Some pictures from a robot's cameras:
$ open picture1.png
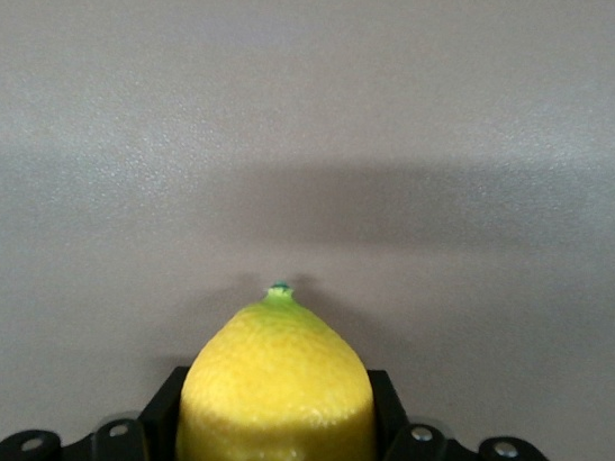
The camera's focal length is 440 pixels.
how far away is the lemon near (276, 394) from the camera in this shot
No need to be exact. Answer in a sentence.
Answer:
I'd estimate 113 mm.
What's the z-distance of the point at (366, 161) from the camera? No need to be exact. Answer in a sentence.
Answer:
That's 156 mm.
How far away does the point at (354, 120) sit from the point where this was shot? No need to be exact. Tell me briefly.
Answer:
Looks like 155 mm.
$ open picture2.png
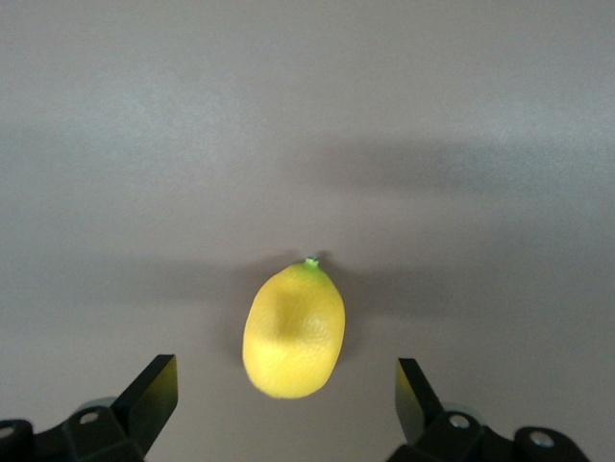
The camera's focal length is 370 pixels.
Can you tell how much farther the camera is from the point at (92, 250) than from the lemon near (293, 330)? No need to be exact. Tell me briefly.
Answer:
About 47 mm.
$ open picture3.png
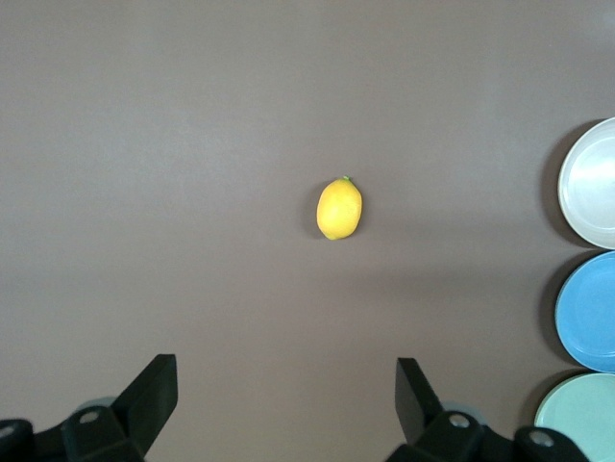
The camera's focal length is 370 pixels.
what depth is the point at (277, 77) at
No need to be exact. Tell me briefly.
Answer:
Roughly 552 mm.
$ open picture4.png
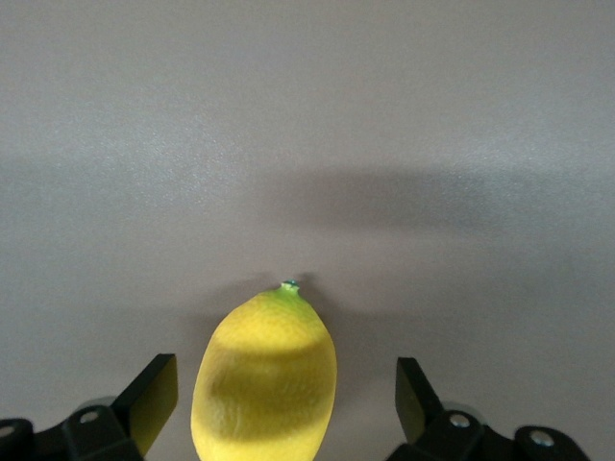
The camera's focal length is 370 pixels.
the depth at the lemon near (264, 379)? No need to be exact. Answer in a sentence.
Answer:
The lemon near (264, 379) sits about 143 mm away.
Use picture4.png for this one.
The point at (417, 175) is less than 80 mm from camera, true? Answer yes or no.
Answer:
no
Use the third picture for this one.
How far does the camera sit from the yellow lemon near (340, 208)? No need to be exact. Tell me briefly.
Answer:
Maybe 516 mm.
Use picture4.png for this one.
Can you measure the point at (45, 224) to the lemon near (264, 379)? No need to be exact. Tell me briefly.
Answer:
Around 138 mm, point to point.
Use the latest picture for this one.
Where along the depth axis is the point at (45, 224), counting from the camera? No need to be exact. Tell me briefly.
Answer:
187 mm from the camera.
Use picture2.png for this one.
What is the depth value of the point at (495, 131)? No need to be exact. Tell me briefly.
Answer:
Roughly 242 mm from the viewpoint.
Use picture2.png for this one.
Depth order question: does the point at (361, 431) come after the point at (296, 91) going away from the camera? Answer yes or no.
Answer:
yes
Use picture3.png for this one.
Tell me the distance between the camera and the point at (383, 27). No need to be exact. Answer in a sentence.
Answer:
The point at (383, 27) sits about 544 mm away.
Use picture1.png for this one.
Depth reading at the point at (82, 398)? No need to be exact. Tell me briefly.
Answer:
About 163 mm from the camera.
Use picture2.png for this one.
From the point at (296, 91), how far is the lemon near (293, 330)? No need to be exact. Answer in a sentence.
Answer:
It comes to 148 mm.
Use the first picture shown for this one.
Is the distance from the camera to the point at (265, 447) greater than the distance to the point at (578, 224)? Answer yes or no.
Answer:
no
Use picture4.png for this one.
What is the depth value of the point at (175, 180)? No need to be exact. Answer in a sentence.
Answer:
I'd say 185 mm.
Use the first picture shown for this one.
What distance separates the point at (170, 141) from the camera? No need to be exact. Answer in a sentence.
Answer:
That's 154 mm.
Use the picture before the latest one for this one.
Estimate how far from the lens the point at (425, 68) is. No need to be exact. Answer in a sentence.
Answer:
I'd estimate 551 mm.
